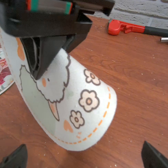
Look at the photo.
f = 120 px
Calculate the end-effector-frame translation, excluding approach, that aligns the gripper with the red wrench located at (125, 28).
Move 12.5 centimeters to the right and 5.9 centimeters up to align with the red wrench located at (125, 28).

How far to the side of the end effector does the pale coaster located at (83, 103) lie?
Looks like 0.2 centimeters to the left.

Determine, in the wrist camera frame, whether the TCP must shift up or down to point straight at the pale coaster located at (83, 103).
Shift up, then it points at the pale coaster located at (83, 103).

